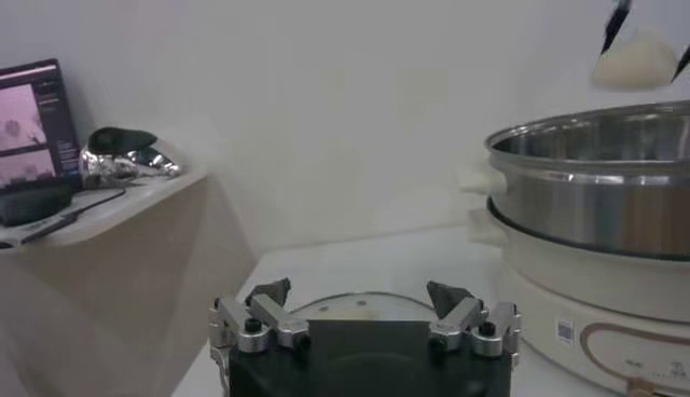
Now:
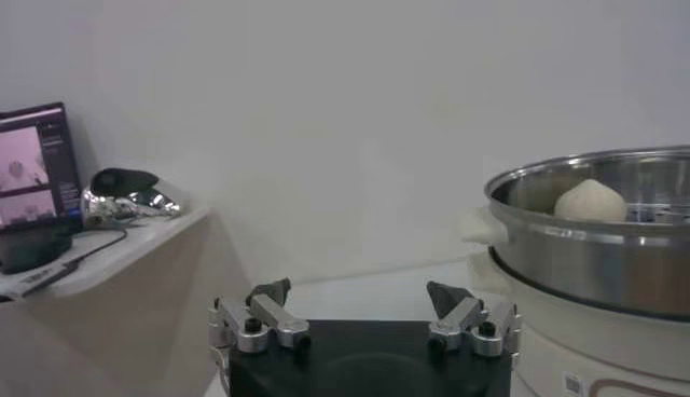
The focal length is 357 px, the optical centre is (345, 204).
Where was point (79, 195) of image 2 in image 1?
[77, 155]
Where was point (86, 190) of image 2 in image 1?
[84, 150]
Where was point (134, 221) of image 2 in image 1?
[133, 180]
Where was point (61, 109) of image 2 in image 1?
[56, 66]
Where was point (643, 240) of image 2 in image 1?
[643, 179]
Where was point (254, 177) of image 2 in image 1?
[254, 138]
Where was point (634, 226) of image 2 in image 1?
[635, 164]
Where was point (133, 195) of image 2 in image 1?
[131, 154]
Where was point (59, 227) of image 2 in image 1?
[59, 185]
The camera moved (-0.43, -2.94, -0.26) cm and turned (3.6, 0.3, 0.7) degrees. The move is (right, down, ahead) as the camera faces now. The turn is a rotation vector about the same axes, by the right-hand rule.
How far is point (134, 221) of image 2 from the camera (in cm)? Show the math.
Same point in image 1: (133, 180)
Lens distortion: small
Corrected for the turn = (133, 180) rotated by (-3.6, -0.3, -0.7) degrees = (131, 205)
Disparity in y = 205 − 221 = -16 px
Pixels from centre = 205 − 204 = 1 px
Depth = (focal length × move down − pixels from centre × move ahead) / disparity = (357 × (-2.94) − 1 × (-0.26)) / (-16) = (-1049.58 − (-0.26)) / (-16) = -1049.32 / (-16) = 65.6 cm
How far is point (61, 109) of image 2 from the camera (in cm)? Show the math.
Same point in image 1: (56, 66)
Lens distortion: small
Corrected for the turn = (56, 66) rotated by (-3.6, -0.3, -0.7) degrees = (58, 94)
Disparity in y = 94 − 109 = -15 px
Pixels from centre = 94 − 204 = -110 px
Depth = (focal length × move down − pixels from centre × move ahead) / disparity = (357 × (-2.94) − (-110) × (-0.26)) / (-15) = (-1049.58 − 28.6) / (-15) = -1078.18 / (-15) = 71.9 cm
